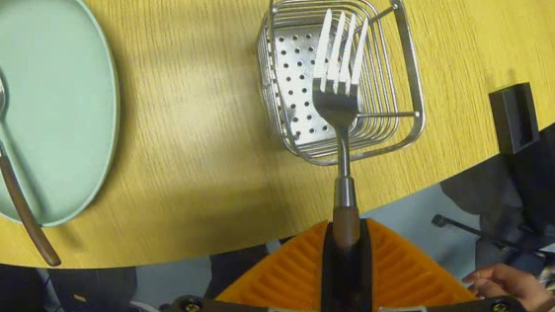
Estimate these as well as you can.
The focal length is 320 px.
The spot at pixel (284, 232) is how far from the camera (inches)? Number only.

10.3

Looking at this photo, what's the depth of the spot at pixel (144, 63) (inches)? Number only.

8.9

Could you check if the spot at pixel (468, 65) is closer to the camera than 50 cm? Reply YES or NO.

YES

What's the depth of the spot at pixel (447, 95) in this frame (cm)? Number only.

27.0

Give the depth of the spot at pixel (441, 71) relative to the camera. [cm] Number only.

26.6

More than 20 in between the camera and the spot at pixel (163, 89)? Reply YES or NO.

NO

